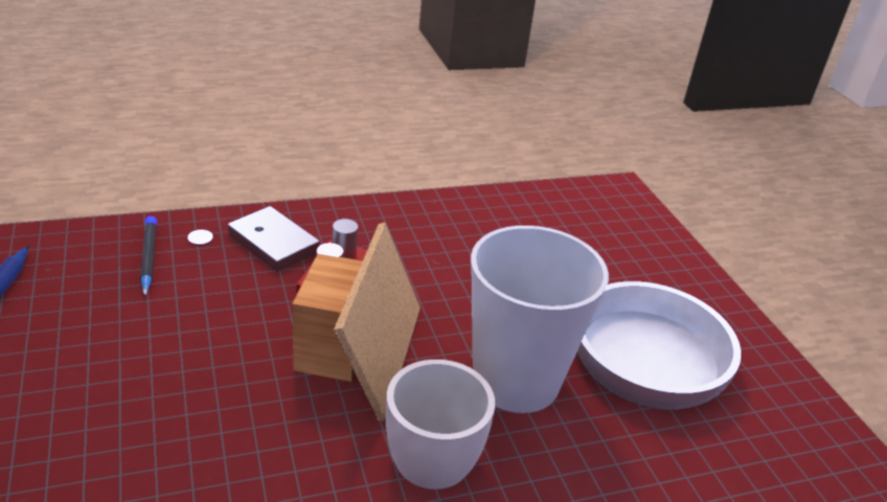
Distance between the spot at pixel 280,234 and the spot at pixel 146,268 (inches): 4.1 in
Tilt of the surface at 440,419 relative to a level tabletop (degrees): 74°
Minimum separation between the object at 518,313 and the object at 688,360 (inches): 0.6 in
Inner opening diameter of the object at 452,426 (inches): 2.2 in
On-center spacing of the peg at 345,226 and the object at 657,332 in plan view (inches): 9.6 in
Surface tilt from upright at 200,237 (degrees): 89°
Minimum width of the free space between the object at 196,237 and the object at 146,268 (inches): 1.0 in
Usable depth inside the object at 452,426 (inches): 2.0 in
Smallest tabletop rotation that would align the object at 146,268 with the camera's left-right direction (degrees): 77°
